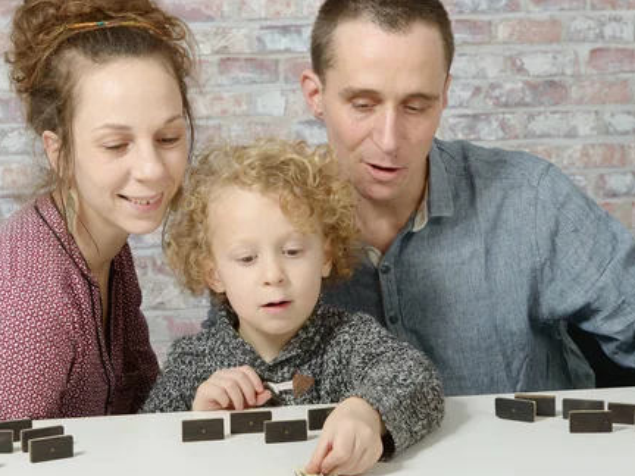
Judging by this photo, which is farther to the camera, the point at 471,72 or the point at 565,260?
the point at 471,72

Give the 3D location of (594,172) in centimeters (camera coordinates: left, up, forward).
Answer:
(-90, 21, 383)

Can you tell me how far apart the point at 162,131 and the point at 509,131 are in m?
2.04

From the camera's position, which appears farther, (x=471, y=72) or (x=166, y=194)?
(x=471, y=72)

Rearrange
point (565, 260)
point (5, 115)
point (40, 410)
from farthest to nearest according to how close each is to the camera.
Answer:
point (5, 115) > point (565, 260) > point (40, 410)

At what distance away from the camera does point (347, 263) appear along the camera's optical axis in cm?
203

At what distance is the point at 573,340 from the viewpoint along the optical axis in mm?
2368

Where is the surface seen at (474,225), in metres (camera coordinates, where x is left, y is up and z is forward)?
(-0.31, 0.02, 2.29)

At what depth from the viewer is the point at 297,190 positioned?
1.89 meters

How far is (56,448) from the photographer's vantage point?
1532mm

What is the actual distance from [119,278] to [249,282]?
17.0 inches

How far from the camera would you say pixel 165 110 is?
190 cm

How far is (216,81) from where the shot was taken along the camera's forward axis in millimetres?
3591

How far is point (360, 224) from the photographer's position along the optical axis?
230 centimetres

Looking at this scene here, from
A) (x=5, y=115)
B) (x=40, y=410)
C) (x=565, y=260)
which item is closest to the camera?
(x=40, y=410)

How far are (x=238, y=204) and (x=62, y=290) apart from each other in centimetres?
32

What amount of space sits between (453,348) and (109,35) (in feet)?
2.93

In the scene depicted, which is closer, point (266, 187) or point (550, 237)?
point (266, 187)

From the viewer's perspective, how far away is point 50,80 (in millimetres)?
1998

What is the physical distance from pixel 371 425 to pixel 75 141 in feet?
2.49

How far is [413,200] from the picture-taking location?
2302 mm

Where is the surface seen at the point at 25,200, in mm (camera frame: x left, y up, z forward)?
(545, 70, 2161)

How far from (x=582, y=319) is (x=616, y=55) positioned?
177 cm
